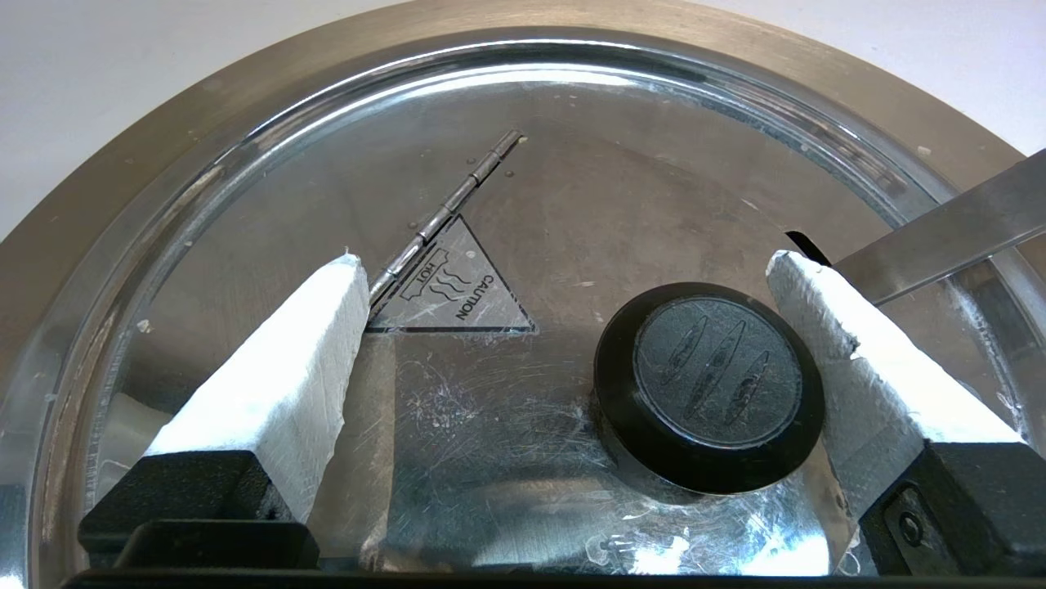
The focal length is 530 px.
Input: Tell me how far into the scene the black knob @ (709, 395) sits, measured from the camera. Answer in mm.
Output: 96
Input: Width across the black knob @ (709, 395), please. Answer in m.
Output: 0.042
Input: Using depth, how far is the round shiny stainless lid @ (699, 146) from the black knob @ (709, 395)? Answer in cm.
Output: 9.3
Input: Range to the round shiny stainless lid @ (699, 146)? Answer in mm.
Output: 161
